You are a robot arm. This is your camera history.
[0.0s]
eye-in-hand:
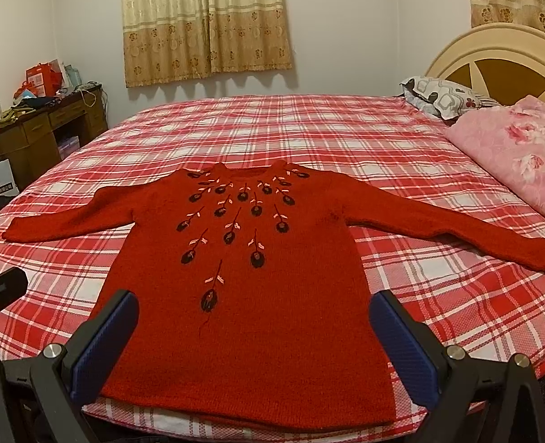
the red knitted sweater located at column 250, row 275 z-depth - 35.2 cm
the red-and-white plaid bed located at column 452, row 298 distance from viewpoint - 28.5 cm
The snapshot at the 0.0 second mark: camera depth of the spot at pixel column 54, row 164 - 158.4 cm
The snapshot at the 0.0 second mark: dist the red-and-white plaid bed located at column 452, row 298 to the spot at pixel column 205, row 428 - 31.8 cm
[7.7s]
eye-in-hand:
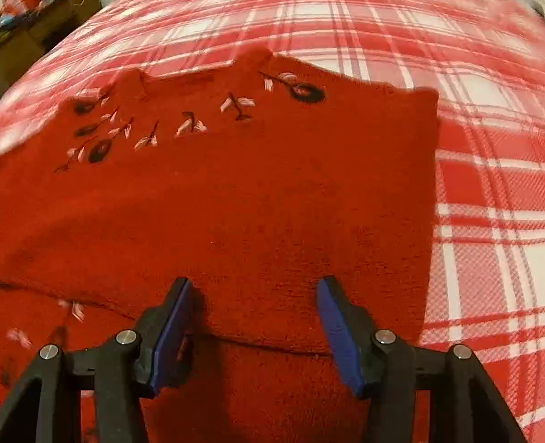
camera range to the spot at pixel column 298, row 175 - 14.7 cm
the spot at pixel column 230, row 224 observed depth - 13.8 cm
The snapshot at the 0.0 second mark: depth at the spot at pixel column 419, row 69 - 165.3 cm
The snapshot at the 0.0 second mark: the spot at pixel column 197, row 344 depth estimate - 27.2 cm
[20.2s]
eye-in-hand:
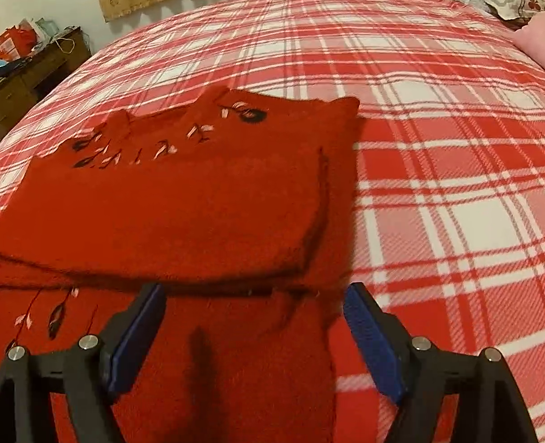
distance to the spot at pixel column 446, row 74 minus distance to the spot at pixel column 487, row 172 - 9.1 cm
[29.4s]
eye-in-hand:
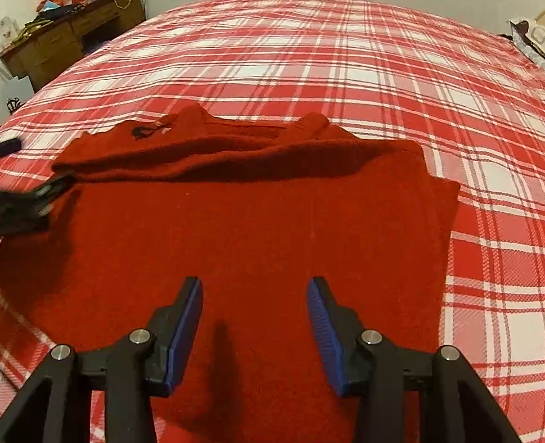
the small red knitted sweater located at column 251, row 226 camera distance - 19.6 cm
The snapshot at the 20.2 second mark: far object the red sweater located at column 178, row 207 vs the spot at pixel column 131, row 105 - the spot at pixel column 131, row 105
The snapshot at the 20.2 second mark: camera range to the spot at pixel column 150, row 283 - 10.6 cm
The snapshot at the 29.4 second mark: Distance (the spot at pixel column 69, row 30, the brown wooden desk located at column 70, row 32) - 1.9 cm
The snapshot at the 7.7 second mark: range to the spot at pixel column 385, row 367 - 6.4 cm
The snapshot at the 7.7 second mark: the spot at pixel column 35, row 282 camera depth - 13.5 cm
